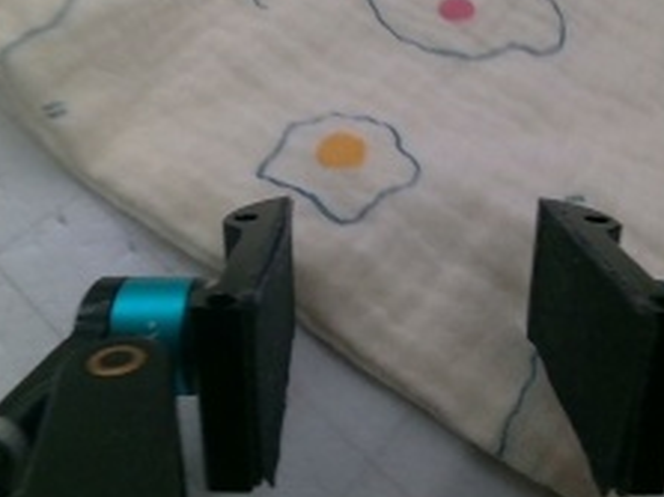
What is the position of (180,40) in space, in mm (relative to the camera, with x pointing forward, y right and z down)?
(143, -34, -47)

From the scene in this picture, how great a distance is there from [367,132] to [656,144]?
0.07 m

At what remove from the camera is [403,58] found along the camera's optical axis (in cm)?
14.7

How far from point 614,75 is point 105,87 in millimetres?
115

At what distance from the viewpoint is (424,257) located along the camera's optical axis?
121mm

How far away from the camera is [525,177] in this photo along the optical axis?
0.13m

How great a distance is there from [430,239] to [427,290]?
0.01 meters

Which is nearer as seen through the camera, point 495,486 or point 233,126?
point 495,486

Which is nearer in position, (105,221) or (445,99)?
(105,221)

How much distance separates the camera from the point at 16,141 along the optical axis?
0.13 meters

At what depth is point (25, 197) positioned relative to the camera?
0.399ft

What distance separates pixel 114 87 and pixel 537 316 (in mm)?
94

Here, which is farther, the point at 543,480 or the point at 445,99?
the point at 445,99

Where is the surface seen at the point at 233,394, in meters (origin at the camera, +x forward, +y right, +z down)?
(0.071, -0.011, 0.016)

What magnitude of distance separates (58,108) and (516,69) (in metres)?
0.10

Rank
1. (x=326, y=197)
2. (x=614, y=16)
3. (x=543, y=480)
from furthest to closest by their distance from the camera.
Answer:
(x=614, y=16) > (x=326, y=197) > (x=543, y=480)

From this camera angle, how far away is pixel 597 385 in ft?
0.25

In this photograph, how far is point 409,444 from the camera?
0.342ft

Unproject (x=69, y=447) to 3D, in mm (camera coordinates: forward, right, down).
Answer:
(54, -21, 16)

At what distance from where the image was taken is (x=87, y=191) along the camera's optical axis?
0.12 metres

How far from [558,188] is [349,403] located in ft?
0.21

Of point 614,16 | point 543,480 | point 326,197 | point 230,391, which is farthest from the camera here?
point 614,16

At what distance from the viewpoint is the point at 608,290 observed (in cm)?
7.3
